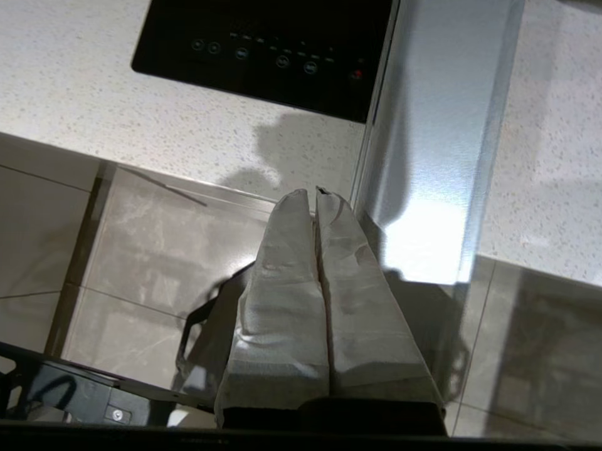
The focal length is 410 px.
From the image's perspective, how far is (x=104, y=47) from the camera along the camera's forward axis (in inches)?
17.69

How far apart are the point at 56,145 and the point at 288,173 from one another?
0.896 feet

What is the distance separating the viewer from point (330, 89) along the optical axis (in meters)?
0.422

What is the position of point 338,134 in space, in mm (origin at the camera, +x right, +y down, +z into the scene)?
(38, -94, 420)

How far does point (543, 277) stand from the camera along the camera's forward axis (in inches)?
15.98

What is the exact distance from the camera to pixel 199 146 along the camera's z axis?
1.412 feet

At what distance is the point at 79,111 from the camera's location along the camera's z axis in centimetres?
44.5

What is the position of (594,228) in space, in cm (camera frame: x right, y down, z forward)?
(27.3, 0.3, 39.3)

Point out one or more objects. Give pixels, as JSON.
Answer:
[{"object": "tiled floor", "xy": [139, 276]}, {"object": "silver door", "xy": [433, 144]}]

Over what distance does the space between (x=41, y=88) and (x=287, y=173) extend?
0.313m

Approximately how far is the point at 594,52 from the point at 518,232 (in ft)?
0.612

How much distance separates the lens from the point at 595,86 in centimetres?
40.0

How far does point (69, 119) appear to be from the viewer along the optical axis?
446 mm

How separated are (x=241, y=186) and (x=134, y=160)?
0.127 meters

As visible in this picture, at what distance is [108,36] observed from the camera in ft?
1.476
